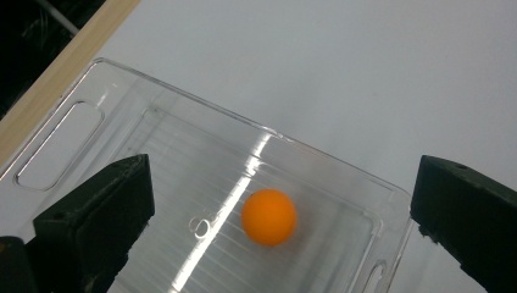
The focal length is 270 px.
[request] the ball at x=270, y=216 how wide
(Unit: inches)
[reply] 1.6 inches.
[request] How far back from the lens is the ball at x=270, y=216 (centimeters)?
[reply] 18.1 centimeters.
